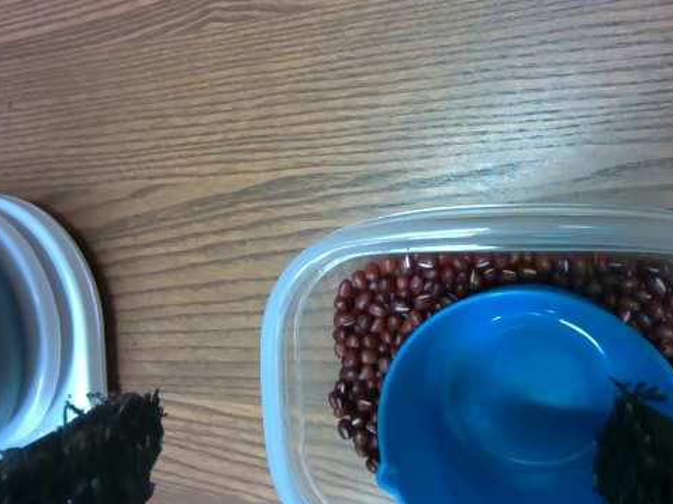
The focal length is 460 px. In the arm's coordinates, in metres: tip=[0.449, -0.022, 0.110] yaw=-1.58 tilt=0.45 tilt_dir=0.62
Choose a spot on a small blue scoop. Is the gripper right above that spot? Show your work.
Small blue scoop: at (497, 396)
Spot straight below the gripper: (429, 354)
Offset right in the picture: about 0.019 m
Offset up in the picture: about -0.016 m
Picture right, in the arm's axes = (cos(yaw), sin(yaw)) = (cos(-1.58), sin(-1.58)) = (-0.009, -1.000)
Picture up, in the arm's axes = (-sin(yaw), cos(yaw)) = (1.000, -0.009)
Move = offset right * picture right + offset up * picture up = 0.019 * (-0.009, -1.000) + (-0.016) * (1.000, -0.009) = (-0.016, -0.019) m
Target = tip + move = (0.449, -0.022) + (-0.016, -0.019) = (0.433, -0.041) m
Length of the move = sqrt((-0.016)^2 + (-0.019)^2) = 0.025 m
Lined up (within 0.02 m)? 0.025 >= 0.02, so no
